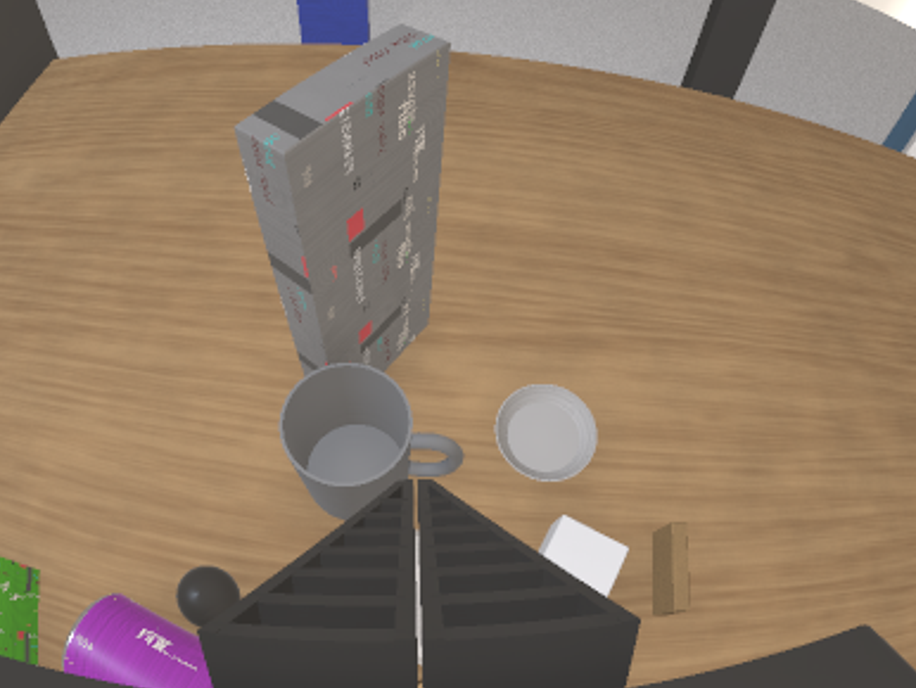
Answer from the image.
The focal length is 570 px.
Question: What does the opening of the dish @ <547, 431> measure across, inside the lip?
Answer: Around 74 mm

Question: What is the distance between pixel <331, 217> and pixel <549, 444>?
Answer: Around 248 mm

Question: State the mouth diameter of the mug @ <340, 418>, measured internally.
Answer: Around 72 mm

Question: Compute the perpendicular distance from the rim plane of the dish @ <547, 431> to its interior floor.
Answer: Around 11 mm

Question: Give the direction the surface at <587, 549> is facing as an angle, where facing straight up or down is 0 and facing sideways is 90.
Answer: Around 0°

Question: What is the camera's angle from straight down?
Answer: Around 31°

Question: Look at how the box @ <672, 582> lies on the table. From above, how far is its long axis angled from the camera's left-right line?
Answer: Around 86°

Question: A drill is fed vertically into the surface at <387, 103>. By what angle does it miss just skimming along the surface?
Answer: Around 0°

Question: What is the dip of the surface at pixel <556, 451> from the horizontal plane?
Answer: Around 1°

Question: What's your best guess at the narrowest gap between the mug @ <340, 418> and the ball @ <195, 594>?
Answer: Around 77 mm

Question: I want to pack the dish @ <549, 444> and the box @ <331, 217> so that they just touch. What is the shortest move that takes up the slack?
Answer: Around 89 mm

